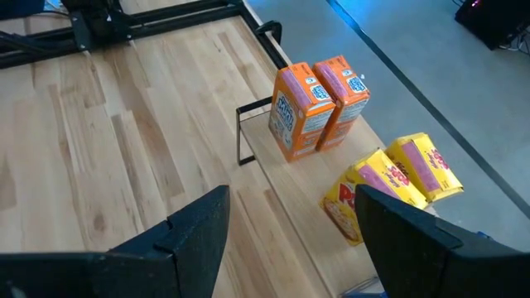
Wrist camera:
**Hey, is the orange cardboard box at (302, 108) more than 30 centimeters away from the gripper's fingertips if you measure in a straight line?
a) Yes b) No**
b

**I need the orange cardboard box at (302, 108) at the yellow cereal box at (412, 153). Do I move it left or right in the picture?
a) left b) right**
b

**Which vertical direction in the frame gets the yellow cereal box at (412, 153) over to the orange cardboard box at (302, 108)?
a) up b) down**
a

